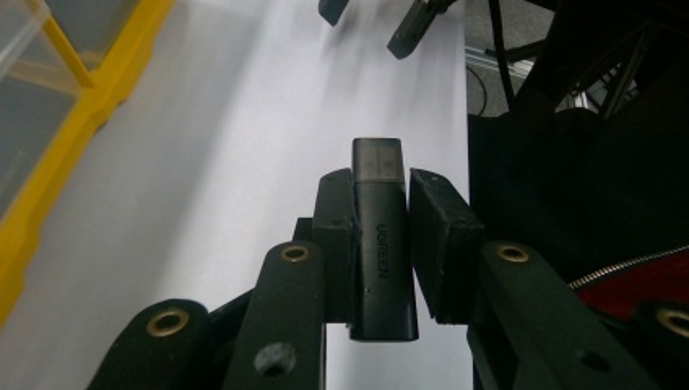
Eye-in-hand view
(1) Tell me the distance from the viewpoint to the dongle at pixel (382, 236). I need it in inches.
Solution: 3.8 in
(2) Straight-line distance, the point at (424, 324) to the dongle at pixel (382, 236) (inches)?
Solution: 7.1 in
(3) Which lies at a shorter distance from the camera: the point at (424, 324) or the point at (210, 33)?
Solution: The point at (424, 324)
